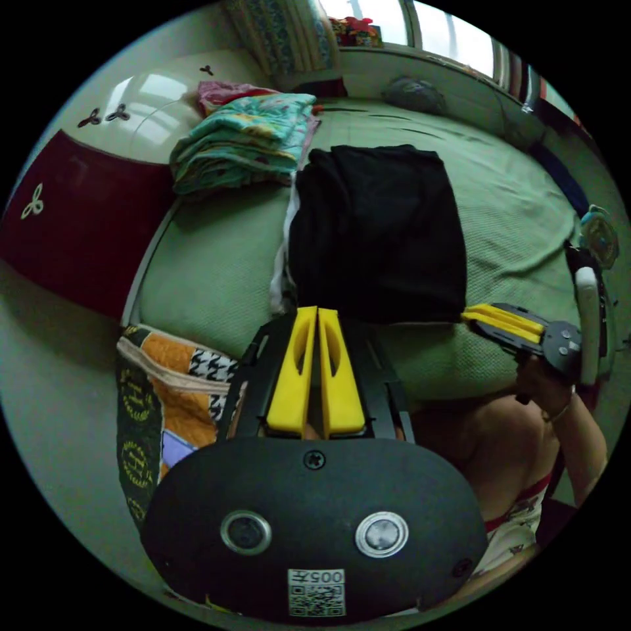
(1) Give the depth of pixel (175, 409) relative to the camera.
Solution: 46.0 cm
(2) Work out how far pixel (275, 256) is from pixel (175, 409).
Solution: 60.0 cm
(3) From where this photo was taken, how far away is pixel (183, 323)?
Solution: 50.8 cm
